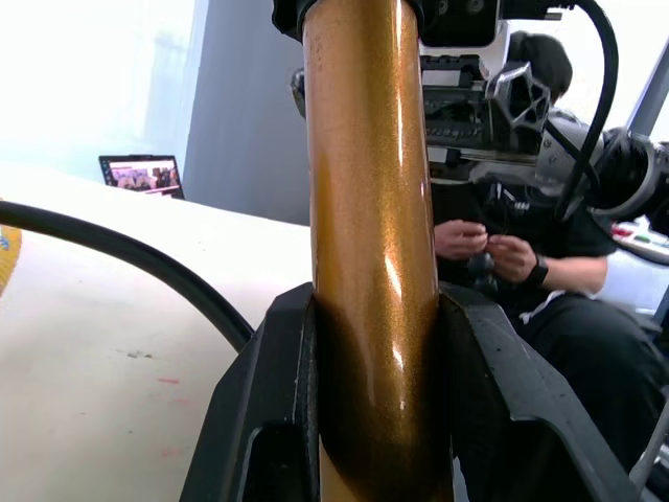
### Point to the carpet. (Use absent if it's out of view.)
absent

### Give the pixel coordinates of the seated person. (Use absent if it's out of view.)
(512, 263)

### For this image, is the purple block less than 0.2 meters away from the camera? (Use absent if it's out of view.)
absent

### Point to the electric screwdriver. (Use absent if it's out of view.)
absent

### Give the pixel coordinates of the copper-brown barrel. (Use absent if it's out of view.)
(368, 209)

### What depth does the camera see the spot at (316, 360) at? Measure in m. Leave out the unit.
0.077

